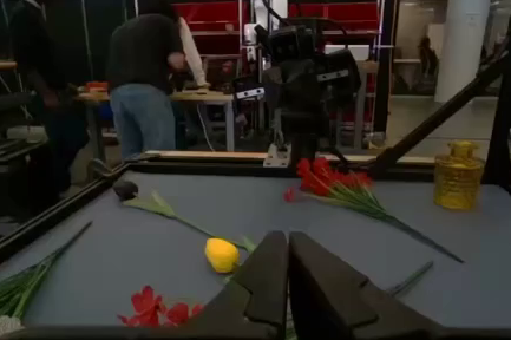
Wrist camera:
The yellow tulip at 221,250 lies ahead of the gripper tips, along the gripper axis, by 11 inches.
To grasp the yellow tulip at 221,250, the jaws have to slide left.
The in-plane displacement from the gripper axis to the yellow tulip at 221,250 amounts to 2 inches left and 6 inches down.
